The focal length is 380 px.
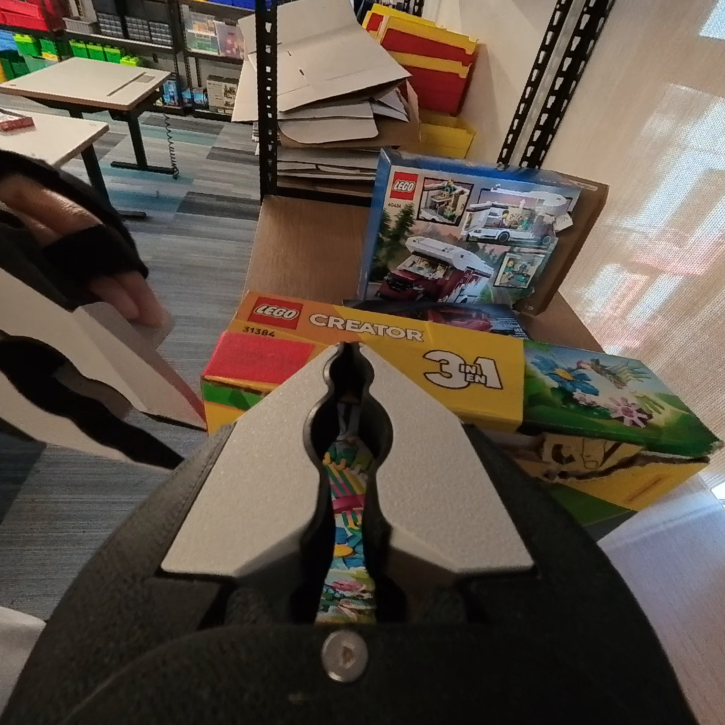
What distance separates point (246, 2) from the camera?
4762 millimetres

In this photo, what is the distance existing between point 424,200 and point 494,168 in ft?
0.334

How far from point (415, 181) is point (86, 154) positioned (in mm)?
3279

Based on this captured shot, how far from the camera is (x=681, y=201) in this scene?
0.570m

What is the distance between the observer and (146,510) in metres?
0.071

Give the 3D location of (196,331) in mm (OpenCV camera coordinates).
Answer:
(-990, -177, 2275)

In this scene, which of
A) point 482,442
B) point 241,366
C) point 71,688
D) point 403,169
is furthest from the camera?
point 403,169

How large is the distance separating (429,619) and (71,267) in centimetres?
18.5

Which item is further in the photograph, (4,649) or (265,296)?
(4,649)

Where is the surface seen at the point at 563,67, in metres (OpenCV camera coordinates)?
(0.392, -0.573, 0.805)

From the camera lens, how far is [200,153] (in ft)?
14.513

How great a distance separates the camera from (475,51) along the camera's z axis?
1.302 meters

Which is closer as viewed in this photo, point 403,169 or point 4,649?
point 4,649

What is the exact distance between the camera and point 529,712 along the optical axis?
43mm

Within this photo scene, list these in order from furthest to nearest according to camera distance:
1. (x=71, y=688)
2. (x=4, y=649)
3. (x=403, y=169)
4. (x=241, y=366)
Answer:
(x=403, y=169), (x=4, y=649), (x=241, y=366), (x=71, y=688)

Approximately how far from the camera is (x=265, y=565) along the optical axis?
63 mm

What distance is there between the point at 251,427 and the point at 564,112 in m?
1.004

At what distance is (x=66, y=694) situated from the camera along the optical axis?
0.046 m

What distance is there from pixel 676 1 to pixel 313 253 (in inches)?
25.42

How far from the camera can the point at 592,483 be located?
15.4 centimetres

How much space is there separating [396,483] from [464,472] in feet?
0.049

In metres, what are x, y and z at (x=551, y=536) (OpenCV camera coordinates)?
(0.034, 0.032, 0.068)
